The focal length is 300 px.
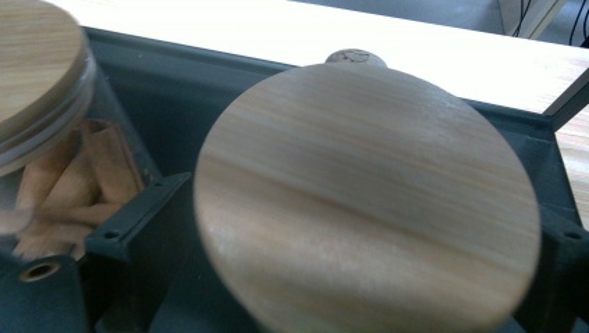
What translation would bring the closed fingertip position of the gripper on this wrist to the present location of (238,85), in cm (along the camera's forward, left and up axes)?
(8.6, 4.6, 6.0)

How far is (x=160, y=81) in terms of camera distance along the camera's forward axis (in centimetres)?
20.0

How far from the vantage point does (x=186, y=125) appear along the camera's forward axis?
17.9 cm

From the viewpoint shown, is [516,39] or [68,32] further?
[516,39]

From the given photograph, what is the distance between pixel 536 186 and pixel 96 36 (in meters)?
0.301

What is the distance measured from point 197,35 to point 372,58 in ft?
0.487

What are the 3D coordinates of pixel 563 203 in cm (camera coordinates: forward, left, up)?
(15.7, -14.0, -2.0)

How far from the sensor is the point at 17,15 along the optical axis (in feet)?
0.284

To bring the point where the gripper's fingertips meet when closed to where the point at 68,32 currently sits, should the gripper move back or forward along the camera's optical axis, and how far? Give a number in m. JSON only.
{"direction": "back", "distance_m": 0.030}

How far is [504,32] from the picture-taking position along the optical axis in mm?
1305

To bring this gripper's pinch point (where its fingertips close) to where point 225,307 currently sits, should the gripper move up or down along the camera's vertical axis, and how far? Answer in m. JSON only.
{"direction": "down", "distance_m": 0.051}

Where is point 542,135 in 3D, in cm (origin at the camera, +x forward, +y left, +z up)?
(18.1, -15.0, 1.9)

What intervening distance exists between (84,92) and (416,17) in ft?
5.130

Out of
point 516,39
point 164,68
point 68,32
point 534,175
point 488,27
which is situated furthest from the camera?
point 488,27

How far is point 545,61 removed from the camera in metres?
0.245

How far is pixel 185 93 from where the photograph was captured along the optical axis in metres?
0.193

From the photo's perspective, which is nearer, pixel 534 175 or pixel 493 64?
pixel 534 175

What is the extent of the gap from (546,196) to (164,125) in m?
0.215

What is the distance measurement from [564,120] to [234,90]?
8.15 inches

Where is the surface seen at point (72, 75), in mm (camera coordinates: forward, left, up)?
(75, 55, 23)

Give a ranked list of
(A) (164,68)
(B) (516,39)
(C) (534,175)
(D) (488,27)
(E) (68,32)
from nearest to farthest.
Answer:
(E) (68,32), (C) (534,175), (A) (164,68), (B) (516,39), (D) (488,27)

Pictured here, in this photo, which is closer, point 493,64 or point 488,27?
point 493,64

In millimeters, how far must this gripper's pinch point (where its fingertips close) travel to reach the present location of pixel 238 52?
175

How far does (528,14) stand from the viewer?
3.589 ft

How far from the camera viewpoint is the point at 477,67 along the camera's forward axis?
238mm

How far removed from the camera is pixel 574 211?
156 millimetres
